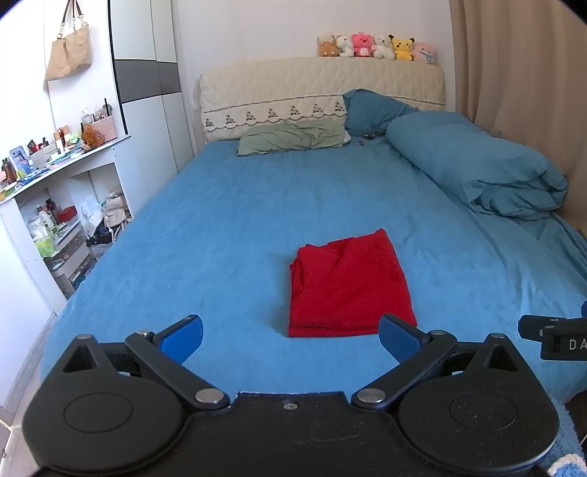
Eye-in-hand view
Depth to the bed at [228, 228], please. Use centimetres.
77.5cm

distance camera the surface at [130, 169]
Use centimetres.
109.2cm

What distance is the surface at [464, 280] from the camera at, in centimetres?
50.1cm

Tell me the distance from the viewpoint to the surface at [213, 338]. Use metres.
0.449m

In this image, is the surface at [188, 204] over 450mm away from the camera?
yes

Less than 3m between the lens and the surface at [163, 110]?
yes

